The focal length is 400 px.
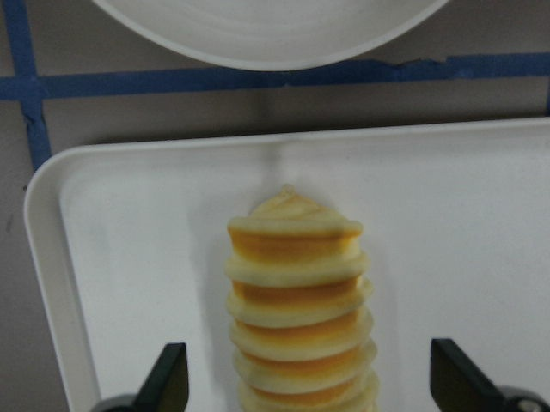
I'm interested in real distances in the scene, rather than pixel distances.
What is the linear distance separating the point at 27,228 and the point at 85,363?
0.265 feet

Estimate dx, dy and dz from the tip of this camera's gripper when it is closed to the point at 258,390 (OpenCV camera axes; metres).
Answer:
(-0.020, 0.021, 0.009)

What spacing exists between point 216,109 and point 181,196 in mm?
44

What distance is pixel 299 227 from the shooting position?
156 millimetres

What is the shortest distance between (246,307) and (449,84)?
0.131 meters

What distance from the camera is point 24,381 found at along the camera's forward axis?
8.71 inches

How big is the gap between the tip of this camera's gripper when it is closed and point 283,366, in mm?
12

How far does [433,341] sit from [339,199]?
7.4 centimetres

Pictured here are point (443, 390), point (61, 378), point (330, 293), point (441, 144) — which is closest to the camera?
point (443, 390)

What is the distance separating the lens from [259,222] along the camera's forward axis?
0.522ft

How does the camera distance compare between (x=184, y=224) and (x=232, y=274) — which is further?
(x=184, y=224)

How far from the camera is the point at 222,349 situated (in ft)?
0.696

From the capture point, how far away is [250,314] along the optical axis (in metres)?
0.161

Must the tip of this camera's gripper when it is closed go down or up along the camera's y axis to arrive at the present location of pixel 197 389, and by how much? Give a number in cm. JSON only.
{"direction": "down", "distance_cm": 4.3}

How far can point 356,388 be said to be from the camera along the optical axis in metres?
0.172

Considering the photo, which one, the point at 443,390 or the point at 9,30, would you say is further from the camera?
the point at 9,30

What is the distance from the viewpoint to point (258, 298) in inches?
6.28

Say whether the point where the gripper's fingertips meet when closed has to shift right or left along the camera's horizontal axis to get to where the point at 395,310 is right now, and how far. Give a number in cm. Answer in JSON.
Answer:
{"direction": "right", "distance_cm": 4.9}

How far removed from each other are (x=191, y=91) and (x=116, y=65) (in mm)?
34

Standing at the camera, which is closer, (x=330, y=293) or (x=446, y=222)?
(x=330, y=293)

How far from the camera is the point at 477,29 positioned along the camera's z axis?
17.1 centimetres

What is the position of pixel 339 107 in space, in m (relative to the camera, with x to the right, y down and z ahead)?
(0.028, -0.044, 0.180)

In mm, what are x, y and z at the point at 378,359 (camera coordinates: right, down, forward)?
(54, 82, 213)

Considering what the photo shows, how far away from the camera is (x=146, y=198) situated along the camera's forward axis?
19.1 cm

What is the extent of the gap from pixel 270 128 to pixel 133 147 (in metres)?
0.061

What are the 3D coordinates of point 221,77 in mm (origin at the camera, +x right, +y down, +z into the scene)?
(-25, -57, 177)

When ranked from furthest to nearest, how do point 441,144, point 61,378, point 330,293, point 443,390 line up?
point 61,378 → point 441,144 → point 330,293 → point 443,390
